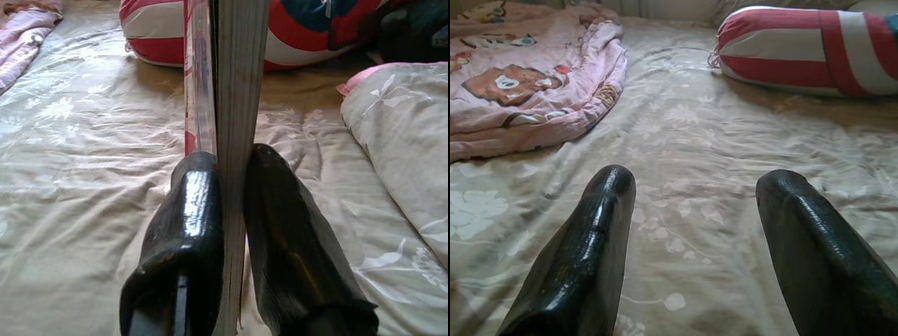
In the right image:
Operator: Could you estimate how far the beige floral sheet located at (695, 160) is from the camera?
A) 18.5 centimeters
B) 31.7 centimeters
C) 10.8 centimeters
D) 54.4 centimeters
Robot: D
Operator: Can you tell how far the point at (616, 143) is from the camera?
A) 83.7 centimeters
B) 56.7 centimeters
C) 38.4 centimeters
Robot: B
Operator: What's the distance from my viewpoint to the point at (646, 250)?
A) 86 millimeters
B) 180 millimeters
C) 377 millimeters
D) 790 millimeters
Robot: C
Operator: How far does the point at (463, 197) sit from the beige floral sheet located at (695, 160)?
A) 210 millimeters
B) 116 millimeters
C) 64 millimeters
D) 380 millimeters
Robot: D
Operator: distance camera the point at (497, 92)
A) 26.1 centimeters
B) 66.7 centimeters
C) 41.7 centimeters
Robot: B
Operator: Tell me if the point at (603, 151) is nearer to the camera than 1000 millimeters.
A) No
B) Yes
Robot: B
